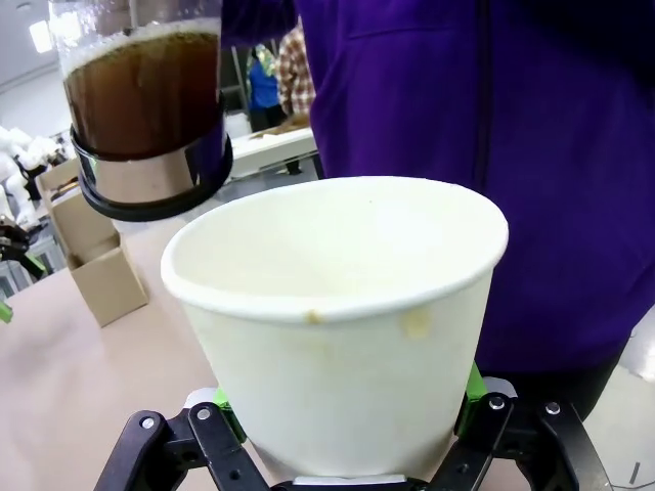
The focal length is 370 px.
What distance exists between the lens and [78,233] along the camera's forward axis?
47.2 cm

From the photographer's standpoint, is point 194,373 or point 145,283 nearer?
point 194,373

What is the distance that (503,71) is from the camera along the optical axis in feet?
0.551

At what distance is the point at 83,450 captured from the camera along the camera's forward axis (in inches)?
10.00

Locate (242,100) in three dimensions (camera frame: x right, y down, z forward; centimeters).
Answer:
(-146.9, -262.4, 597.6)

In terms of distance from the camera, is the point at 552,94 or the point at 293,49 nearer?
the point at 552,94

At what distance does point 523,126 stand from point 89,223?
0.552m

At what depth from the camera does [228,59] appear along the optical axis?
19.055ft

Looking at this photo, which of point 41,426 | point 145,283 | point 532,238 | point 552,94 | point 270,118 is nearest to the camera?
point 552,94

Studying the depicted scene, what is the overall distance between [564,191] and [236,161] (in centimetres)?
146.1

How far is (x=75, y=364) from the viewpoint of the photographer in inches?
14.80

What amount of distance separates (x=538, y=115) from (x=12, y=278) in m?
2.312

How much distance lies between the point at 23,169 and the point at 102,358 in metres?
1.998

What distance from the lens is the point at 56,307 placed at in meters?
0.527

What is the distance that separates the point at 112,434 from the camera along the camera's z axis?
0.272 meters

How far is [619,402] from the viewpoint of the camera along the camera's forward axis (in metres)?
0.954

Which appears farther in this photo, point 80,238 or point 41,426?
point 80,238

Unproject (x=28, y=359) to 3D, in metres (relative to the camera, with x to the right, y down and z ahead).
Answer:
(-0.430, 0.153, 0.396)

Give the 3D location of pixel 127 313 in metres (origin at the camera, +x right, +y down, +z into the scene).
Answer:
(-0.279, 0.084, 0.466)

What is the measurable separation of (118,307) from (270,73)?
4.218 metres

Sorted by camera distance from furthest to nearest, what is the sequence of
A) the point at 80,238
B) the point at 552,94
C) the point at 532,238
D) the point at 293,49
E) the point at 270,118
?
the point at 270,118 → the point at 293,49 → the point at 80,238 → the point at 532,238 → the point at 552,94

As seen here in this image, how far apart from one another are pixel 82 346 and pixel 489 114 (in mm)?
513

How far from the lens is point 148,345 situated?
39.1 centimetres
